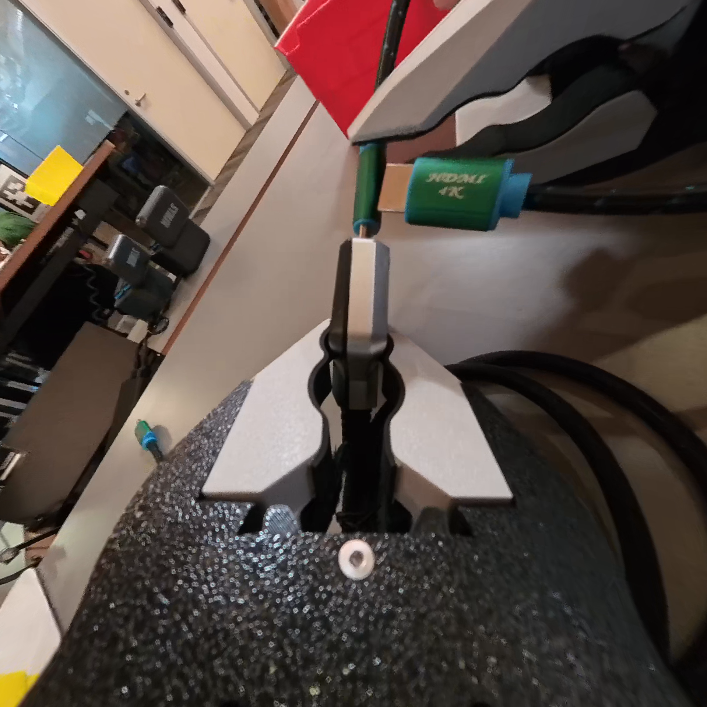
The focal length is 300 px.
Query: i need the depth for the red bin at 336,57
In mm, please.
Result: 257 mm from the camera.
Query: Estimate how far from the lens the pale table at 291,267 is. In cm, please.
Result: 28.9 cm or so.
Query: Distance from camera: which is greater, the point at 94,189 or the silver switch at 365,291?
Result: The point at 94,189 is further away.
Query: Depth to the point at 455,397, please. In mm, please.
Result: The camera is 89 mm from the point at 455,397.
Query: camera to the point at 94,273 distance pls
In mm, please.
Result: That's 1248 mm.
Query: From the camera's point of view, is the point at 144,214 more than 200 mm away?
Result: yes
